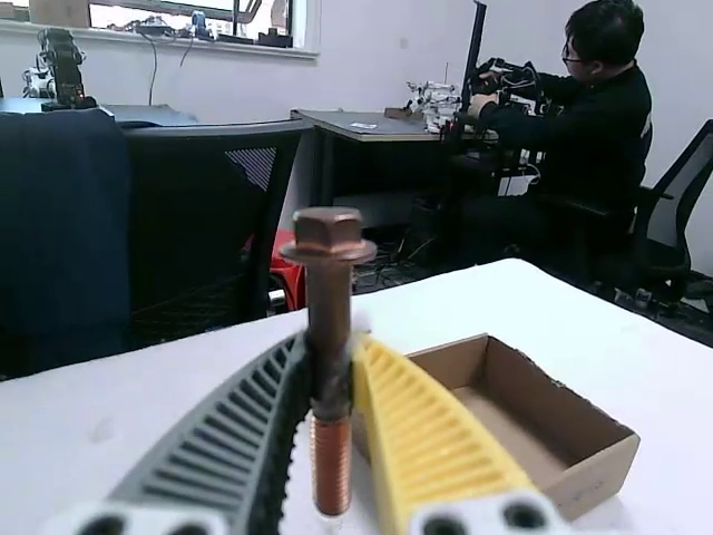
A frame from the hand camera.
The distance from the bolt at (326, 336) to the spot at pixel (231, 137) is 17.4in.
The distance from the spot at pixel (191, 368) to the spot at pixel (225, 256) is 7.5in.
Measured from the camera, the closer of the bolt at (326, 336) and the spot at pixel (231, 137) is the bolt at (326, 336).
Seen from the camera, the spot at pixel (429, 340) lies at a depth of 19.5in.
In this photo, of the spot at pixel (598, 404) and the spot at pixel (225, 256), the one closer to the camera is the spot at pixel (598, 404).
